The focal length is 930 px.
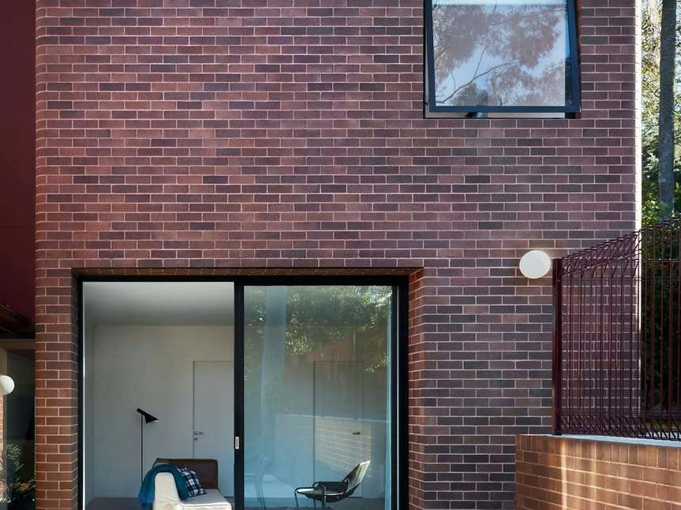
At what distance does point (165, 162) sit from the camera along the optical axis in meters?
7.84

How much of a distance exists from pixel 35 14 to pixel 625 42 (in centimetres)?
511

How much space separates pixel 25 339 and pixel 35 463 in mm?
2419

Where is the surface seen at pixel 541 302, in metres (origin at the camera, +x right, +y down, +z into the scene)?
(1.67, 0.41, 8.29)

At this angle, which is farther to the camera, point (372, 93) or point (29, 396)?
point (29, 396)

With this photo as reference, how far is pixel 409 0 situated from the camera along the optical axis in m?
8.30

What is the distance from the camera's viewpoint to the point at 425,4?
8439 mm

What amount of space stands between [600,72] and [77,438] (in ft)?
18.1

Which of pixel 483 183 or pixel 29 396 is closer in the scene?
pixel 483 183

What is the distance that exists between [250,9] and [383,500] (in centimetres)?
446

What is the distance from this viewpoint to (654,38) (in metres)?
21.0

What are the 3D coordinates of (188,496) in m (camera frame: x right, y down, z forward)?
(-1.53, 2.45, 9.24)

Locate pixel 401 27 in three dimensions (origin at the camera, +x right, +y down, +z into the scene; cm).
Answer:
(49, -193, 826)

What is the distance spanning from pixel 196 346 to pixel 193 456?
151 cm

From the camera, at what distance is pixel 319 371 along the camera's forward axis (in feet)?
27.6

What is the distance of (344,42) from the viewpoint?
817 cm

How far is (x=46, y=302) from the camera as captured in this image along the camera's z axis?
7.60 metres

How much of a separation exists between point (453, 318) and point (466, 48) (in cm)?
235

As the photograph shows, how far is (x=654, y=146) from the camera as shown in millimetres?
21432

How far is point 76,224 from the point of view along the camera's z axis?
7713 millimetres

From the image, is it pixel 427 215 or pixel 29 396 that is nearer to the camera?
pixel 427 215
